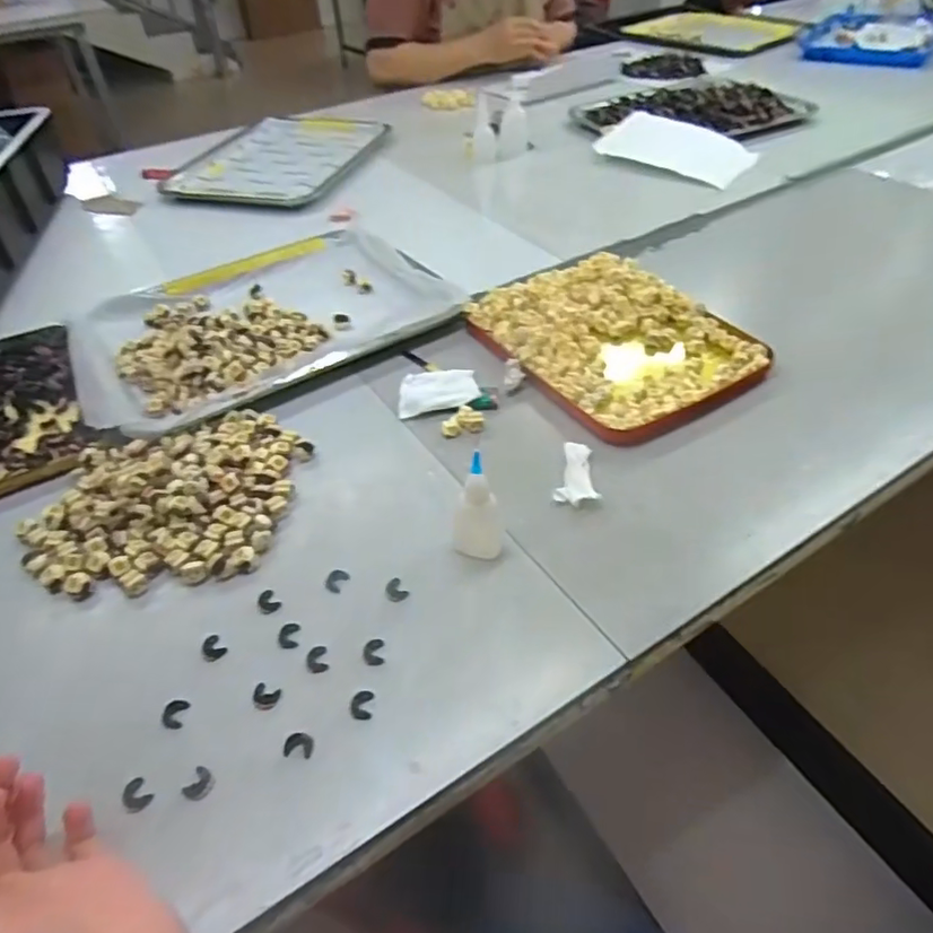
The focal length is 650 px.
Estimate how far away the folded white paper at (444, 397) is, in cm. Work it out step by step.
Opposite edges: (398, 401), (477, 384)
True size ≈ 7.4 cm
Size in the image = √((477 - 398)² + (401 - 384)²) = 81 px
Depth = focal length × true size / size in the image = 650 × 7.4 / 81 = 59.4 cm
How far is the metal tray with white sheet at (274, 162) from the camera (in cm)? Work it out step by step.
Opposite edges: (158, 187), (390, 129)
True size ≈ 39.1 cm
Size in the image = √((390 - 158)² + (187 - 129)²) = 239 px
Depth = focal length × true size / size in the image = 650 × 39.1 / 239 = 106.3 cm
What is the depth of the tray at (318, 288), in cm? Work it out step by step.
Opposite edges: (79, 408), (455, 285)
True size ≈ 41.5 cm
Size in the image = √((455 - 79)² + (408 - 285)²) = 396 px
Depth = focal length × true size / size in the image = 650 × 41.5 / 396 = 68.1 cm
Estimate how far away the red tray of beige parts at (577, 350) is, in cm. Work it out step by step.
Opposite edges: (465, 314), (771, 361)
True size ≈ 29.5 cm
Size in the image = √((771 - 465)² + (361 - 314)²) = 310 px
Depth = focal length × true size / size in the image = 650 × 29.5 / 310 = 61.9 cm
